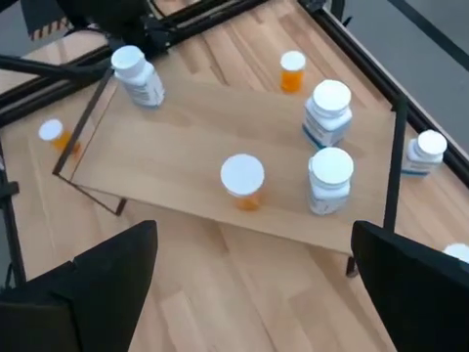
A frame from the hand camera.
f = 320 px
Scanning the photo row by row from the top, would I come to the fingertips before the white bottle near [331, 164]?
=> no
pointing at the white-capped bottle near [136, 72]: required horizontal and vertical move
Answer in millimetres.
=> left 129 / up 39
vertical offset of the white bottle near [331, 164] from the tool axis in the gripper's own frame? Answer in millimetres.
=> down 42
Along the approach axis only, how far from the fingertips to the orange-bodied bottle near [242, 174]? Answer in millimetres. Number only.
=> 212
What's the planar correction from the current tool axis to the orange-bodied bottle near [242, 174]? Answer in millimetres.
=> right 4 / down 57
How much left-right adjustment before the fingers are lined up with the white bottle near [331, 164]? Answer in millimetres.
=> right 90
